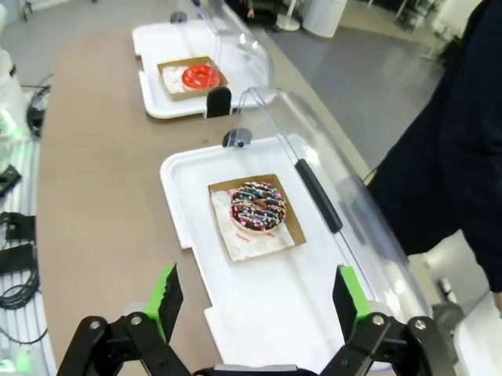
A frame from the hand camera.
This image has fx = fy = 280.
Tell me if the sprinkled chocolate donut at (259, 205) would slide into a 4 cm opening without touching the sides. Nope
Please check if the box at (278, 239)'s width goes beyond 7 cm. Yep
